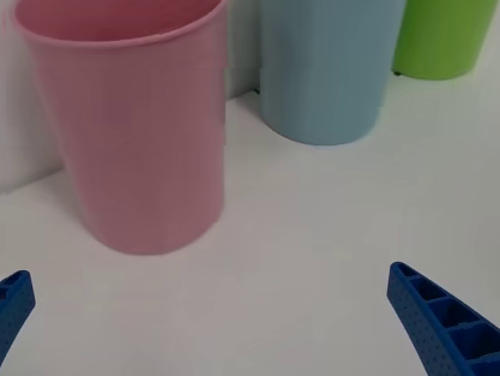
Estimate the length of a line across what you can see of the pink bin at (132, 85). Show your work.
Physical size ≈ 14.3 cm
Edges: (46, 106), (223, 106)
Apparent size = 223 − 46 = 177 px
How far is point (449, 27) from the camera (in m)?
0.595
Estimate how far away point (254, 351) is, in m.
0.366
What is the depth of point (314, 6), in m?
0.441
